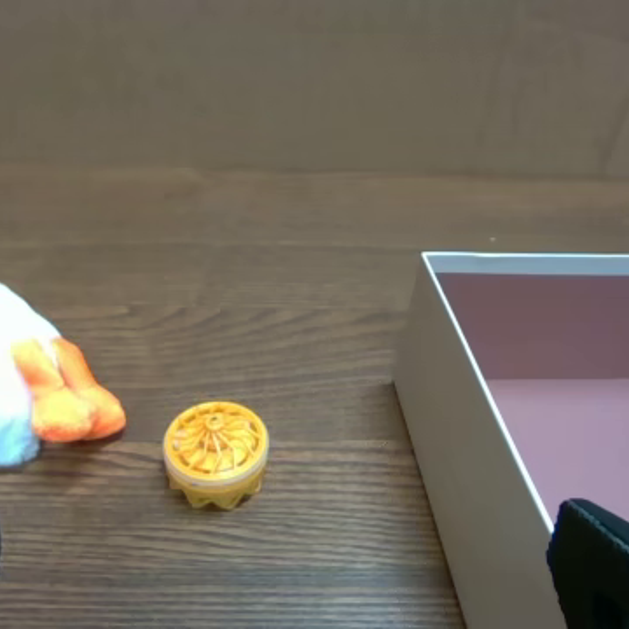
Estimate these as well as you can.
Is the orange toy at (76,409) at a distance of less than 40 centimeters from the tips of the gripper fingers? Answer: yes
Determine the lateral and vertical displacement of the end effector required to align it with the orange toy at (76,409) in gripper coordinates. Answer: 9.3 centimeters to the left / 8.1 centimeters down
